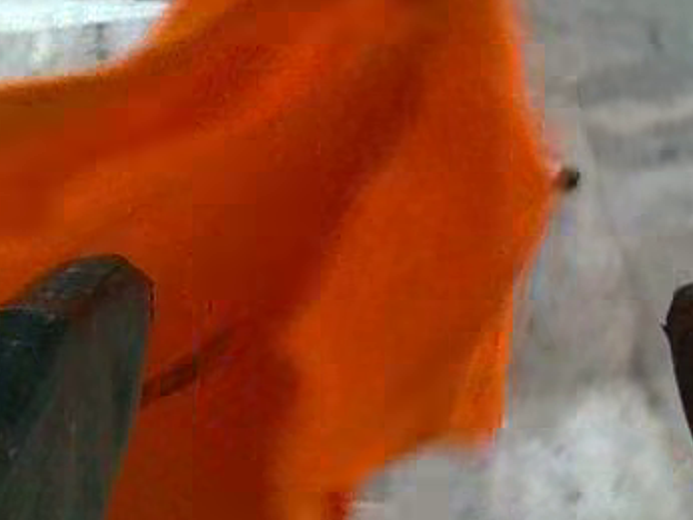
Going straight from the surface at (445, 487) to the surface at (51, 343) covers 30.8 inches.
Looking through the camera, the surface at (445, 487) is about 32.0 inches away.
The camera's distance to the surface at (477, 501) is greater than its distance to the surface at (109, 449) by 28.4 inches.
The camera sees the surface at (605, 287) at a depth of 37.1 inches.
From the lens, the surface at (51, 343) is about 2.8 inches away.
